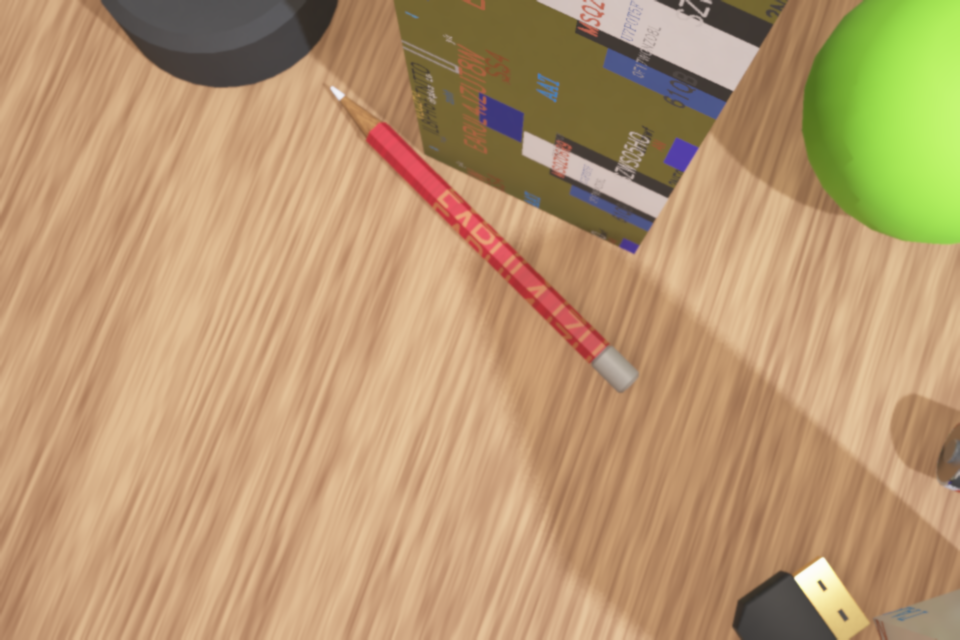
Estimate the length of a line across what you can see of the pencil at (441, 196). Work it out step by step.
Real size ≈ 13.2 cm
Edge pixels: (331, 87), (630, 384)
Size in pixels = √((630 − 331)² + (384 − 87)²) = 421 px
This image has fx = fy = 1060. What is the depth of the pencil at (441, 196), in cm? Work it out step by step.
Depth = focal length × real size / size in pixels = 1060 × 13.2 / 421 = 33.2 cm
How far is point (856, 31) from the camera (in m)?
0.29
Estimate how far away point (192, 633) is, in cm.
31.4
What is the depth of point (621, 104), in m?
0.23
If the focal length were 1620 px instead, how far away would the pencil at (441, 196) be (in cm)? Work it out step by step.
Depth = focal length × real size / size in pixels = 1620 × 13.2 / 421 = 50.8 cm
